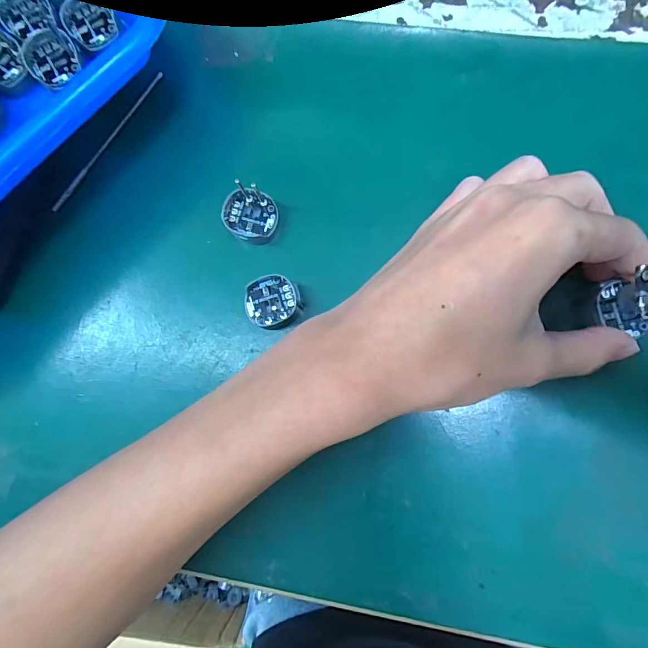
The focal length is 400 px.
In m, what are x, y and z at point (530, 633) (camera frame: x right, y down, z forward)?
(0.090, 0.134, 0.172)

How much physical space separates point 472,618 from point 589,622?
0.049 metres

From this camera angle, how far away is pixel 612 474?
179 millimetres

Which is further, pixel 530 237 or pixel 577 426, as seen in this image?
pixel 577 426

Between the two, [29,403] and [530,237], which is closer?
[530,237]

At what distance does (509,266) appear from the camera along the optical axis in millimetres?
132

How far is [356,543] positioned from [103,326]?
0.562 feet

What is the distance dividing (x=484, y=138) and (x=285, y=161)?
4.29 inches

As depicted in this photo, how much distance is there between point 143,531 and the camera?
0.475 ft

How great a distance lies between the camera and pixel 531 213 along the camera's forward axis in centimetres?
13.3

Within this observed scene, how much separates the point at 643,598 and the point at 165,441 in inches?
8.40

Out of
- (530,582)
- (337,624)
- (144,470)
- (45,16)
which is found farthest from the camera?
(337,624)

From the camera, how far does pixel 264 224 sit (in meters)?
0.203

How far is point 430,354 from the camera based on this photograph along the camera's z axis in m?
0.136

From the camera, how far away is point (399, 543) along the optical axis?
0.607 ft

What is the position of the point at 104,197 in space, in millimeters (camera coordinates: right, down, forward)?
(-129, -74, 233)

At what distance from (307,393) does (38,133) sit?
16.2 cm

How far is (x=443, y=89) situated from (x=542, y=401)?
6.55 inches

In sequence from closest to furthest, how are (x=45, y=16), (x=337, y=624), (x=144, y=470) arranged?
(x=144, y=470) → (x=45, y=16) → (x=337, y=624)

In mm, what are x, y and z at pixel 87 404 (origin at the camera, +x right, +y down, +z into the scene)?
(-124, 42, 207)

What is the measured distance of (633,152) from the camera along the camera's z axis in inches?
7.41

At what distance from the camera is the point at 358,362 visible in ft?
0.463

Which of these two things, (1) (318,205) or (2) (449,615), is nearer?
(2) (449,615)
